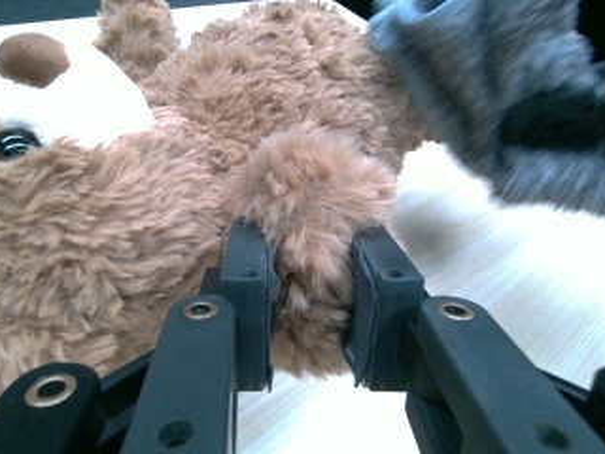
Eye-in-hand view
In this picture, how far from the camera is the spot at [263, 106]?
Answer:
13.4 centimetres from the camera.
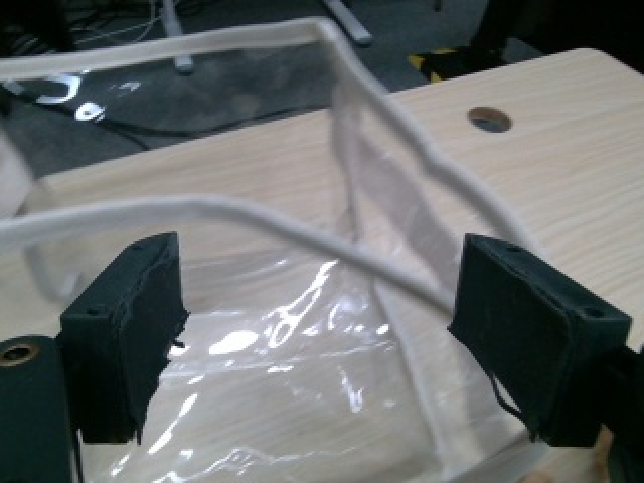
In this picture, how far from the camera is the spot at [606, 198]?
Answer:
45.3 centimetres from the camera.
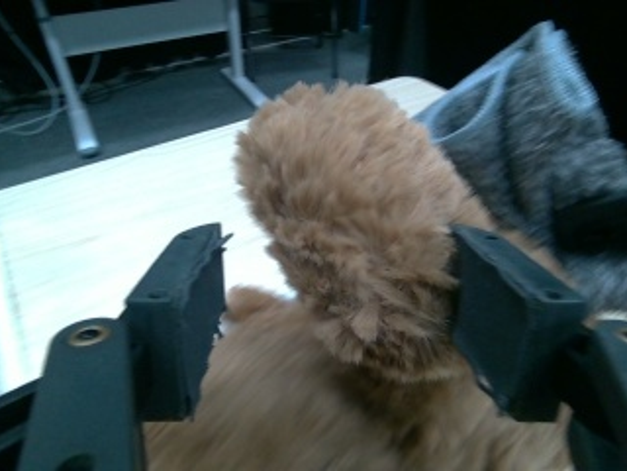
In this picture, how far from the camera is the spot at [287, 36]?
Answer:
244.4 centimetres from the camera.
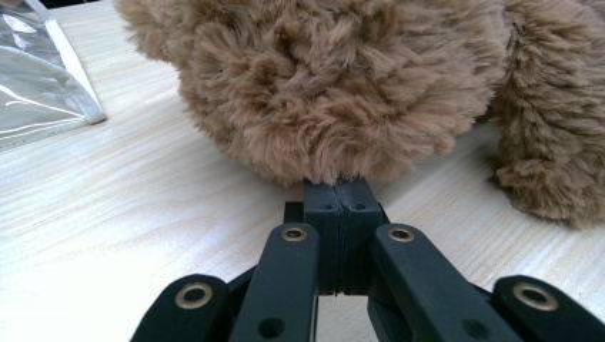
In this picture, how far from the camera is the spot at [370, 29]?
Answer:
8.2 centimetres from the camera.
